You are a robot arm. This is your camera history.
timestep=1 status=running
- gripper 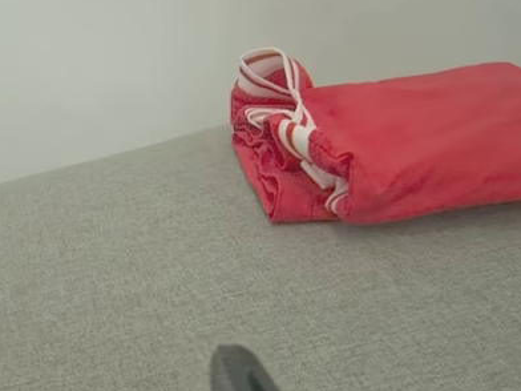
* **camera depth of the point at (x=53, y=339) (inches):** 10.0
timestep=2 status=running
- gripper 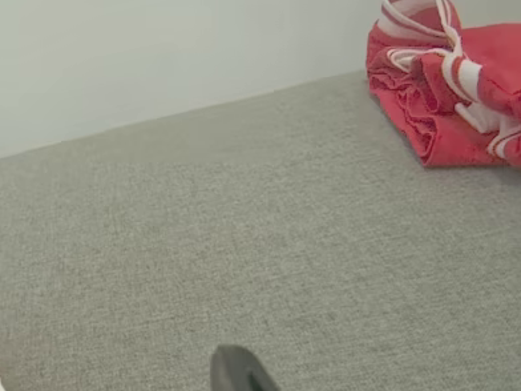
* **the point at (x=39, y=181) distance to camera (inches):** 14.7
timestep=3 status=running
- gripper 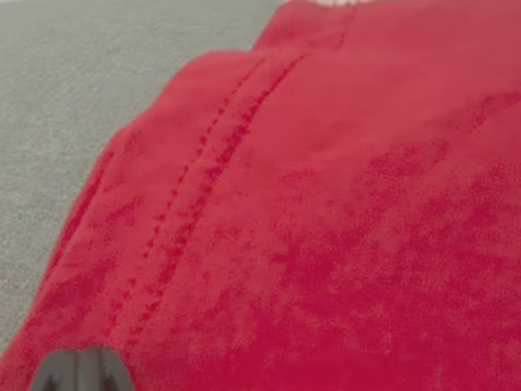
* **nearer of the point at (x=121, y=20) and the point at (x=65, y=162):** point at (x=65, y=162)
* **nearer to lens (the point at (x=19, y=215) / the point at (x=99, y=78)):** point at (x=19, y=215)
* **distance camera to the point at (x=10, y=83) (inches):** 12.2
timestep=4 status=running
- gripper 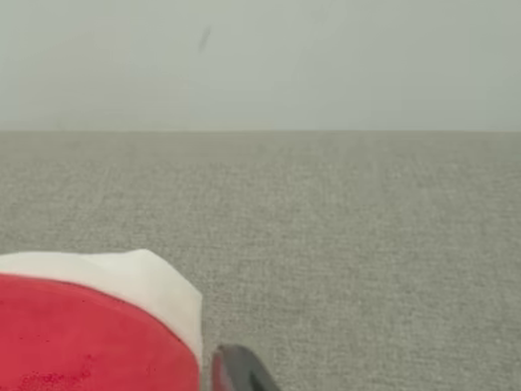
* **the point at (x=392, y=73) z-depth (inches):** 20.4
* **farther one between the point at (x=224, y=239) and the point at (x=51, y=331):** point at (x=224, y=239)
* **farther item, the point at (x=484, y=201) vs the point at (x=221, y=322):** point at (x=484, y=201)
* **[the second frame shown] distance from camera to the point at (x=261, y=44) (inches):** 25.4
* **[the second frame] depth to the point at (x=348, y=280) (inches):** 10.0
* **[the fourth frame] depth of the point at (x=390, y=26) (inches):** 19.9
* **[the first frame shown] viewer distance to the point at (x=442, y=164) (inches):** 12.2
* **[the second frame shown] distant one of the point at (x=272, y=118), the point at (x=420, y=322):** point at (x=272, y=118)
